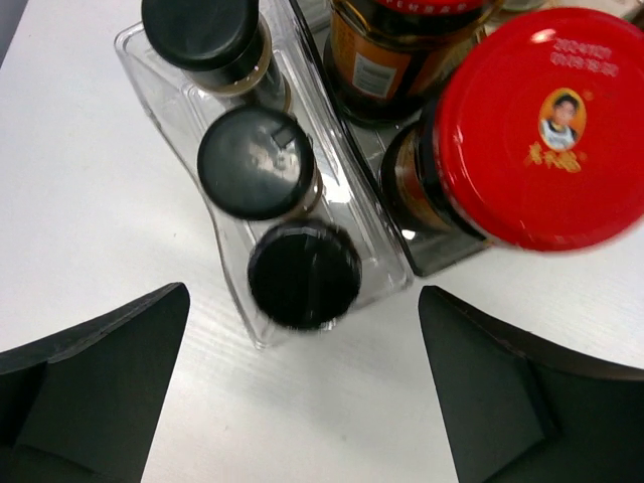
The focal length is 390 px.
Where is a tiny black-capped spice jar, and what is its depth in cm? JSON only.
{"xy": [258, 171], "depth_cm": 13.4}
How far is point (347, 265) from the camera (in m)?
0.13
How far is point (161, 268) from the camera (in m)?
0.25
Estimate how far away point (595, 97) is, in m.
0.10
